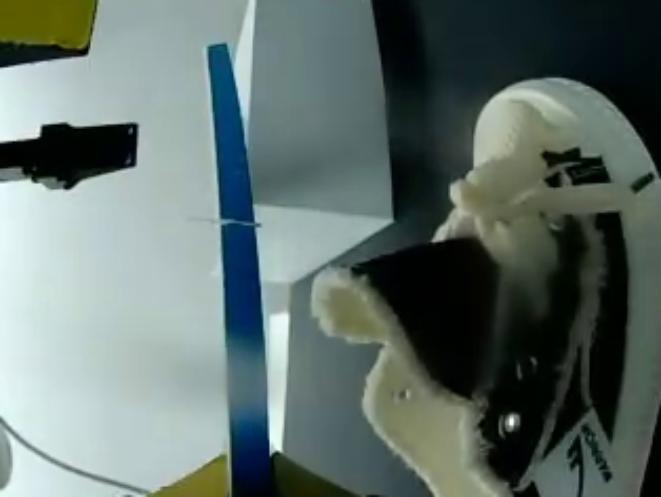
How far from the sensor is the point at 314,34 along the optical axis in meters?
0.443

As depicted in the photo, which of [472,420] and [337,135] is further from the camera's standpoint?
[337,135]

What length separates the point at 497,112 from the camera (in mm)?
189

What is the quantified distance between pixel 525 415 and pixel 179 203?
5.363 feet

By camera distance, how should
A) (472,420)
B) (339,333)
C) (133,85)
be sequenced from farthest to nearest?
(133,85) → (339,333) → (472,420)

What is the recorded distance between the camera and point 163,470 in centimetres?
144.1

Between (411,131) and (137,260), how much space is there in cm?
138.8

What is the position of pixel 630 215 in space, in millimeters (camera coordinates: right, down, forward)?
(113, -15, 138)

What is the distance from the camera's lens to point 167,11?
1.725 metres

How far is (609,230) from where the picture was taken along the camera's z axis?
0.461 feet

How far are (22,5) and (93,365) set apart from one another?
1623mm

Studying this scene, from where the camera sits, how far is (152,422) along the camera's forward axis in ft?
4.791

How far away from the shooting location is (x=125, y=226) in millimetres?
1536

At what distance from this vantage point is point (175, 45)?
67.34 inches

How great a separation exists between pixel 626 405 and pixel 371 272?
0.110 metres

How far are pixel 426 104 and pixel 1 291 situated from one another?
166.2 cm

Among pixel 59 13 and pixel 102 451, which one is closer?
pixel 59 13

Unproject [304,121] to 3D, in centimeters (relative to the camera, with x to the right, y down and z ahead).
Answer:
(-2.2, -12.1, 41.3)

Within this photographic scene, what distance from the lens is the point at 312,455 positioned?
0.574m

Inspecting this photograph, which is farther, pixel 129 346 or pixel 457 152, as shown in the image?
pixel 129 346

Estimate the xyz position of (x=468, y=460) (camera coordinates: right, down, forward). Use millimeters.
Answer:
(42, 59, 115)

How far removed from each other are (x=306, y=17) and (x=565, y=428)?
0.456m

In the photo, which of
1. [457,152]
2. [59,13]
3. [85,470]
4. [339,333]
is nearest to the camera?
[59,13]
